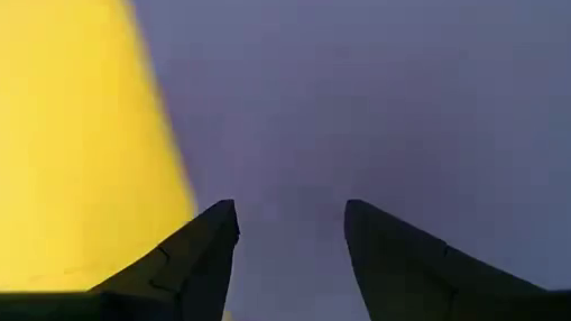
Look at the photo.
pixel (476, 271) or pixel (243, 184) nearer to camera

pixel (476, 271)

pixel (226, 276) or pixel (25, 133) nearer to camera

pixel (226, 276)

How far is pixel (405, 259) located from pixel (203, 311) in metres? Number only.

0.041

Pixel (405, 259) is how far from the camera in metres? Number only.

0.074

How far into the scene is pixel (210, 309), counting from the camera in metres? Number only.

0.074

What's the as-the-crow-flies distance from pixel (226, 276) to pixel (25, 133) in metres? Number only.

0.111

